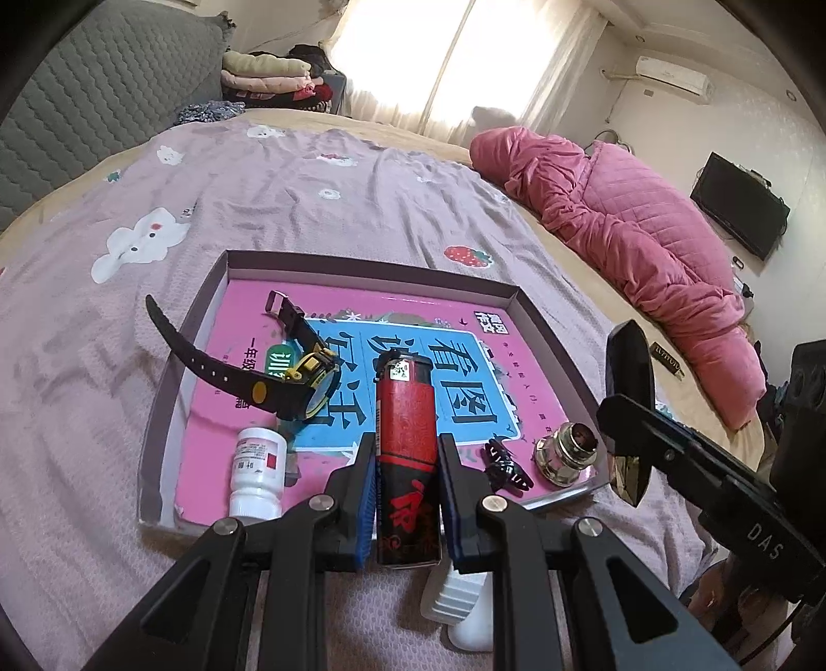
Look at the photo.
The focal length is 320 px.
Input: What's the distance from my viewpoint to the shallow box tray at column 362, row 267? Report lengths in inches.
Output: Approximately 11 in.
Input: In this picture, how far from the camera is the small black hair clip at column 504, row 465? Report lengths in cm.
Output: The camera is 18 cm from the small black hair clip at column 504, row 465.
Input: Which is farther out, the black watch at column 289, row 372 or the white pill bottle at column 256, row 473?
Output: The black watch sits farther back.
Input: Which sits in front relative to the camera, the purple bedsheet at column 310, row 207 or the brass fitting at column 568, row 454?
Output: The brass fitting.
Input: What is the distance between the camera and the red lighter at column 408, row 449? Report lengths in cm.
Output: Roughly 10 cm.
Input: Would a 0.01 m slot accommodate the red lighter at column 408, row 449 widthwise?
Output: No.
